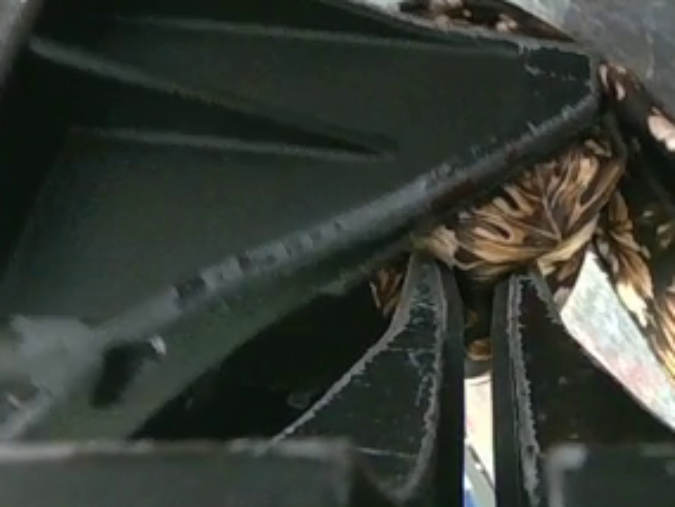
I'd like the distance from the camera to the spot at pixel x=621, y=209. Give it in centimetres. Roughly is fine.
Close to 14 centimetres.
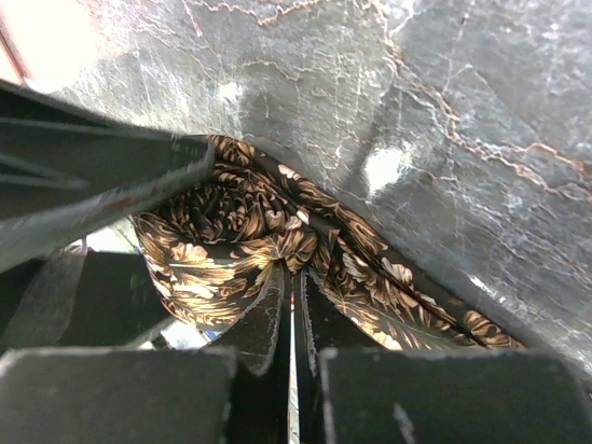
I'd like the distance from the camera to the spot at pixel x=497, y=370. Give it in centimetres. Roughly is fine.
Close to 3 centimetres.
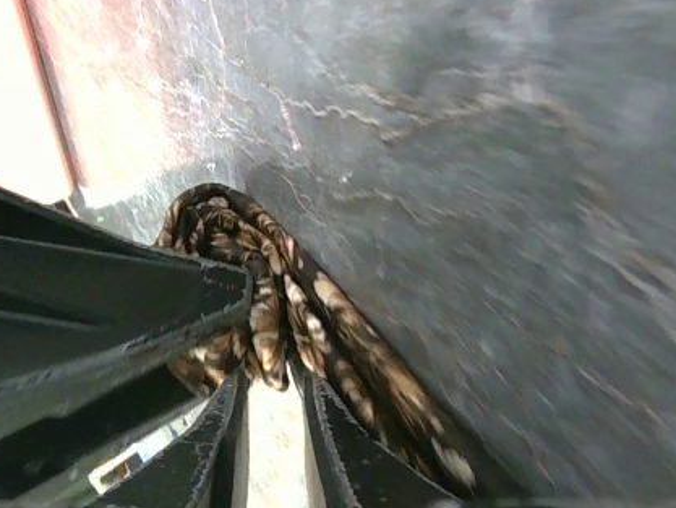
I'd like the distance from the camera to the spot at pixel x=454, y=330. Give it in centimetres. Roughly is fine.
Close to 11 centimetres.
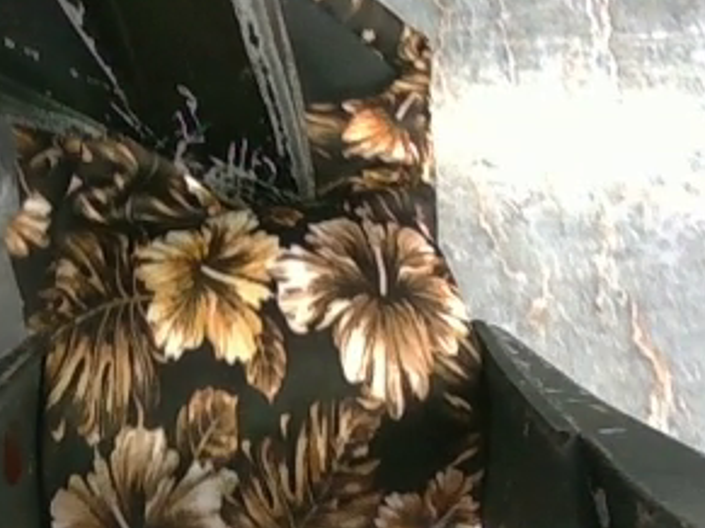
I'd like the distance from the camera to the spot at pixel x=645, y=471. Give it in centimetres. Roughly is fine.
Close to 9 centimetres.
